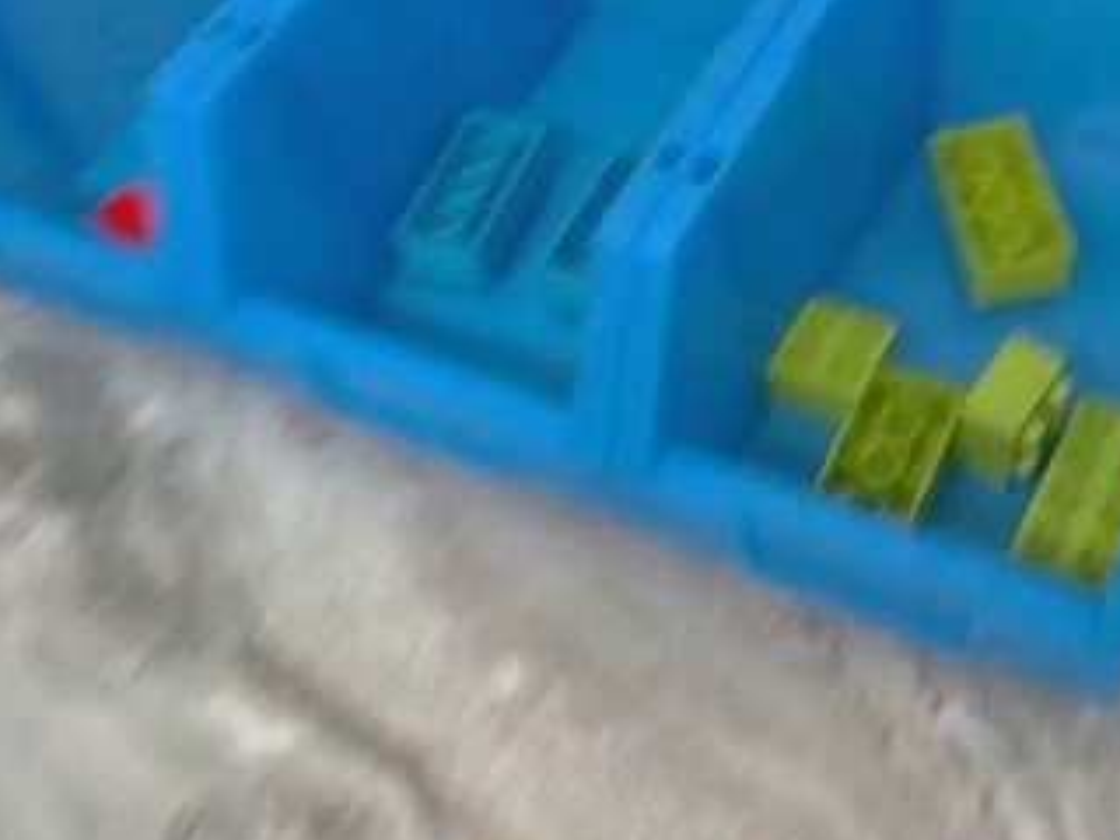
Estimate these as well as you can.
[request] Quick one: is the small lime green brick at (1006,222) under 0.055 m wide?
[reply] yep
[request] Report the depth value at the green lego at (890,456). Answer in metres.
[reply] 0.420
[request] How far away from the viewer does the small lime green brick at (1006,222) sit? Answer in metres.
[reply] 0.455
